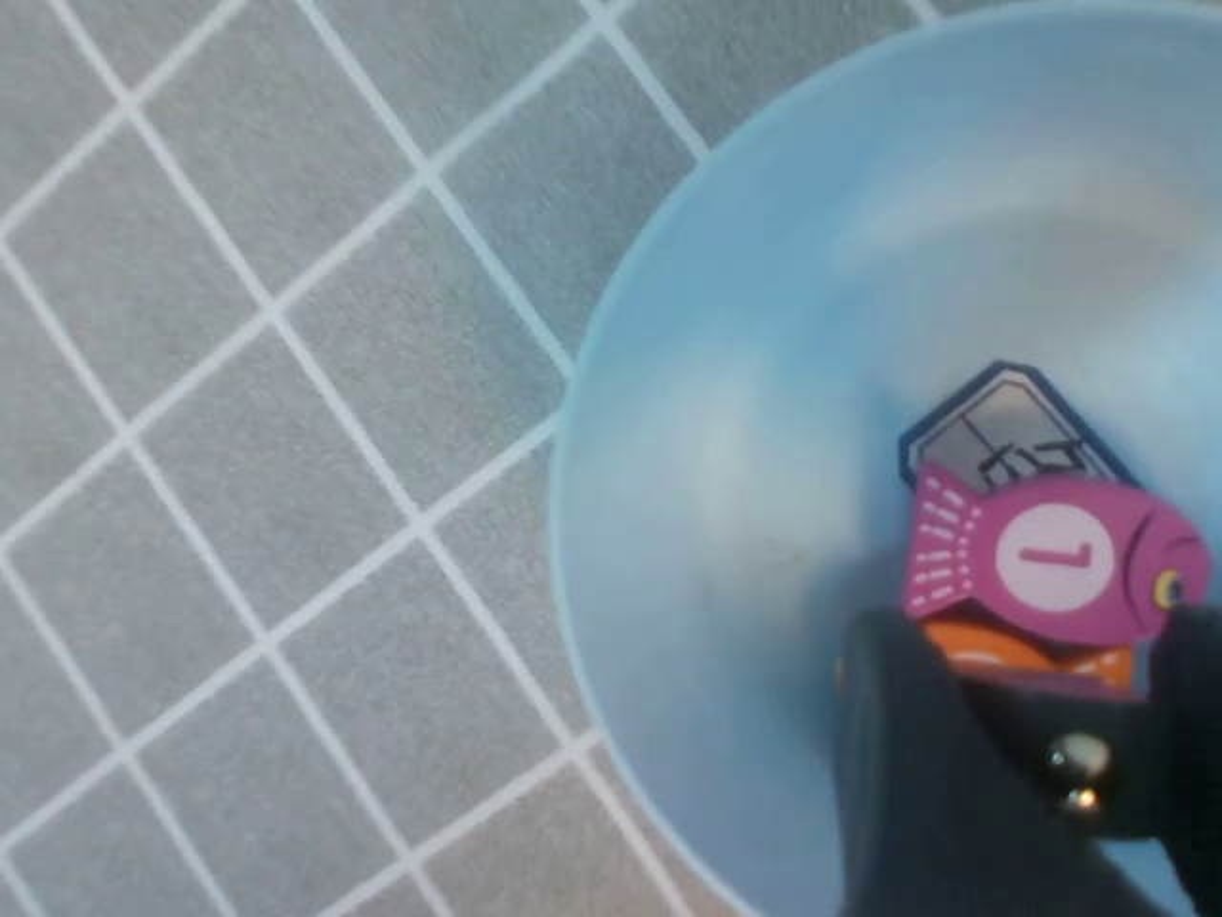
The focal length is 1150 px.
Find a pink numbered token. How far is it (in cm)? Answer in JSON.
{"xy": [1075, 558], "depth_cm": 16.0}
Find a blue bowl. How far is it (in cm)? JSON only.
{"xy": [990, 190], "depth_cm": 17.0}
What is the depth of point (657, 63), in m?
0.19
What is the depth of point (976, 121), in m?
0.16
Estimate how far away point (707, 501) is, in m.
0.18
